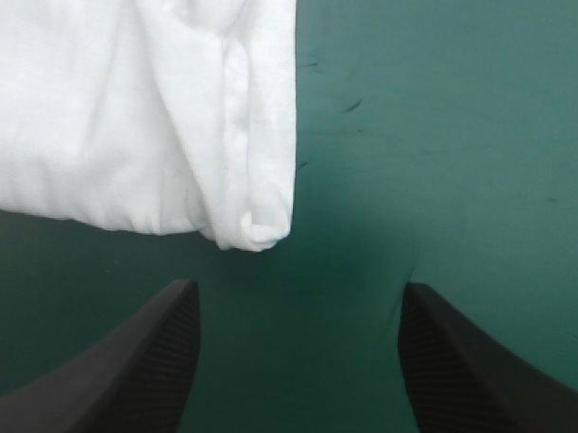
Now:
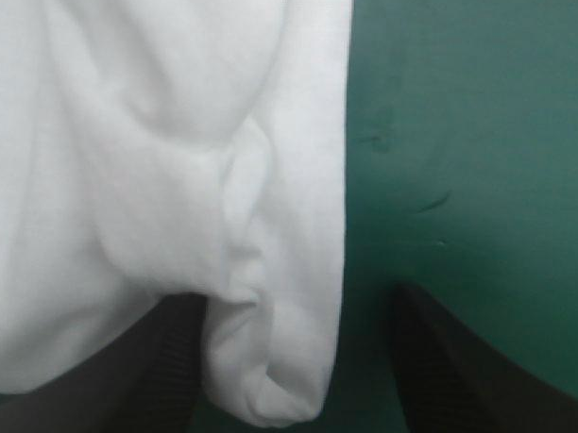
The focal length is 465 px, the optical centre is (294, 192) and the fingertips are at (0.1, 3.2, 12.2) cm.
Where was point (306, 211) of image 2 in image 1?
[272, 103]
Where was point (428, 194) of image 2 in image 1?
[349, 99]
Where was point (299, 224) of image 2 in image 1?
[268, 111]
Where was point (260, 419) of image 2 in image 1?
[255, 245]
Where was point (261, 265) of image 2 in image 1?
[246, 137]
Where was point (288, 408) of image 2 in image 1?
[271, 234]
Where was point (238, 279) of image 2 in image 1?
[232, 140]
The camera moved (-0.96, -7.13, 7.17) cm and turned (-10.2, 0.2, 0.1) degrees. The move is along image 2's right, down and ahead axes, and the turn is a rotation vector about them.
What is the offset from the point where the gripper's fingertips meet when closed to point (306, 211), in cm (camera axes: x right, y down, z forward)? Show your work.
Match in image 1: (272, 103)
Lens distortion: small
Corrected for the turn = (272, 103) rotated by (10.2, -0.2, -0.1) degrees = (269, 13)
Disparity in y = 13 - 211 = -198 px
Pixels from centre = 13 - 192 = -179 px
Depth = (focal length * move down - pixels from centre * move ahead) / disparity = (465 * (-7.13) - (-179) * 7.17) / (-198) = (-3315.45 - (-1283.43)) / (-198) = -2032.02 / (-198) = 10.3 cm
Right of the camera = (x - centre x) * depth / focal length = (306 - 294) * 10.3 / 465 = 0.3 cm
Down from the camera = (y - centre y) * depth / focal length = (211 - 192) * 10.3 / 465 = 0.4 cm
Offset = (right, down, depth) - fingertips = (0.3, 0.4, 10.3) - (0.1, 3.2, 12.2) = (0.2, -2.8, -1.9) cm
Between the fingers? no
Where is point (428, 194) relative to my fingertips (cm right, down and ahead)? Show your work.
Match in image 1: (349, 99)
Lens distortion: small
Corrected for the turn = (349, 99) rotated by (10.2, -0.2, -0.1) degrees = (350, 9)
Disparity in y = 9 - 194 = -185 px
Pixels from centre = 9 - 192 = -183 px
Depth = (focal length * move down - pixels from centre * move ahead) / disparity = (465 * (-7.13) - (-183) * 7.17) / (-185) = (-3315.45 - (-1312.11)) / (-185) = -2003.34 / (-185) = 10.8 cm
Right of the camera = (x - centre x) * depth / focal length = (428 - 294) * 10.8 / 465 = 3.1 cm
Down from the camera = (y - centre y) * depth / focal length = (194 - 192) * 10.8 / 465 = 0.0 cm
Offset = (right, down, depth) - fingertips = (3.1, 0.0, 10.8) - (0.1, 3.2, 12.2) = (3.0, -3.2, -1.4) cm
Between the fingers? no
